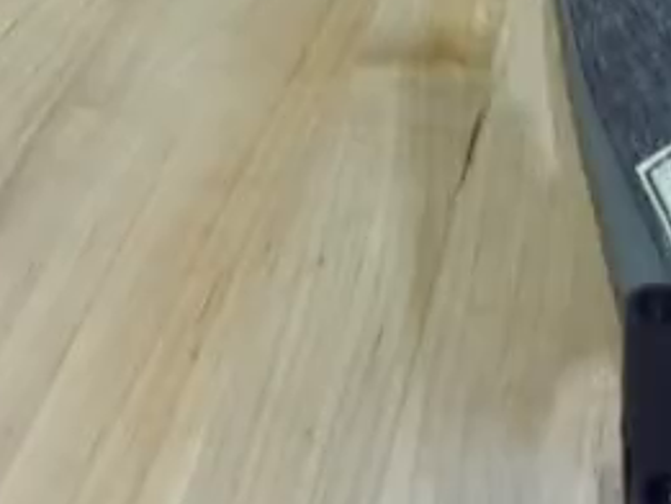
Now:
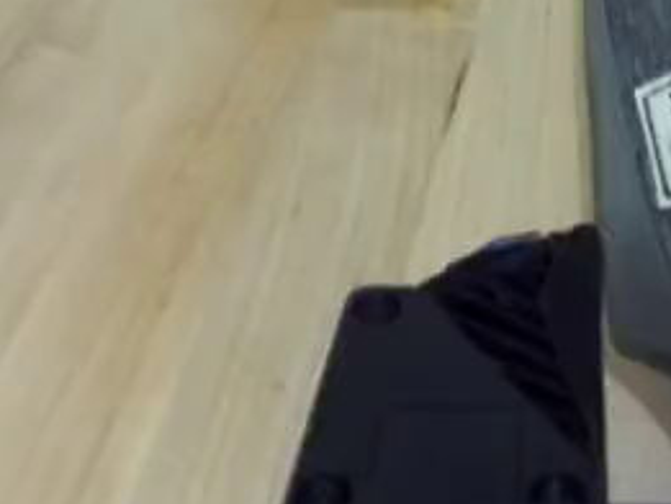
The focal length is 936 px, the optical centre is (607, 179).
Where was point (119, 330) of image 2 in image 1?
[152, 380]
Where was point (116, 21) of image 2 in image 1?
[146, 82]
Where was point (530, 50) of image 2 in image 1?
[544, 101]
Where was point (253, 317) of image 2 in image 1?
[281, 365]
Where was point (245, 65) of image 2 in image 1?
[270, 122]
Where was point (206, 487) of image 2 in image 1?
out of view
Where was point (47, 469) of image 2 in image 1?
out of view
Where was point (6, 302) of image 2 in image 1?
[43, 355]
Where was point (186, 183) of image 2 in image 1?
[215, 237]
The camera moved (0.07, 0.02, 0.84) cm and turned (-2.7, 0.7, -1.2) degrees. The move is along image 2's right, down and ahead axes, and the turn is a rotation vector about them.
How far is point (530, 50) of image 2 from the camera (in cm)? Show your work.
Same point in image 1: (544, 101)
Lens distortion: small
Corrected for the turn = (544, 101) rotated by (2.7, -0.7, 1.2) degrees = (534, 55)
Parallax in y = 55 - 50 = 5 px, too small to triangulate
Estimated depth: about 29.1 cm
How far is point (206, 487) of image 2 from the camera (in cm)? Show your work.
Same point in image 1: out of view, so can't triangulate
Estimated depth: about 20.7 cm
